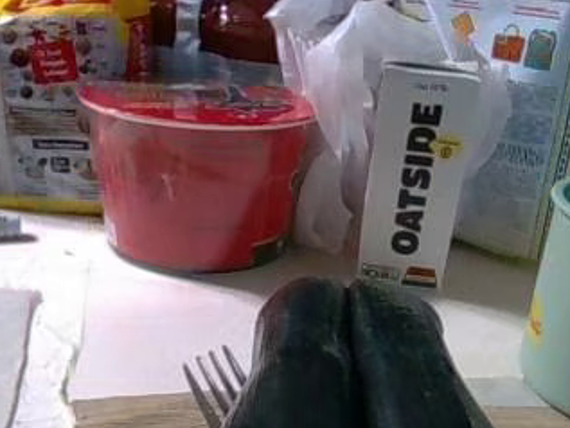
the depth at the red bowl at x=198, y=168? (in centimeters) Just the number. 36.0
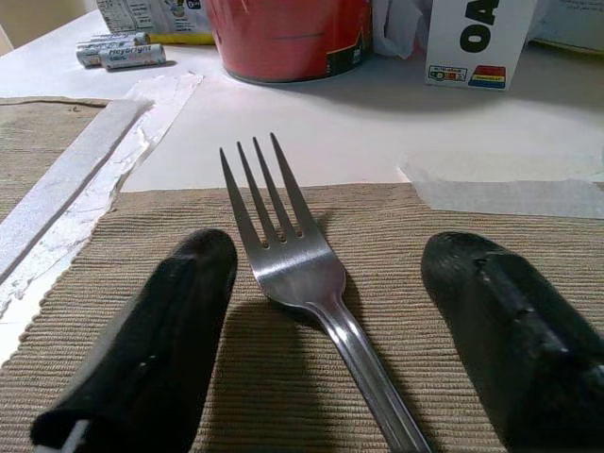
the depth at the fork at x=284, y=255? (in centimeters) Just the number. 12.1
